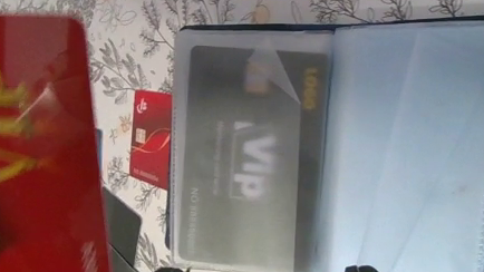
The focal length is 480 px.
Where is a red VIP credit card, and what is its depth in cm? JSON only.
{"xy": [149, 161], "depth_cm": 28.2}
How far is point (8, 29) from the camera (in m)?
0.091
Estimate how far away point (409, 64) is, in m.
0.159
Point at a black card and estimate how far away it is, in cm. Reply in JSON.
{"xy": [254, 108], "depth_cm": 18.3}
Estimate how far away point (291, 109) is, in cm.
18.0
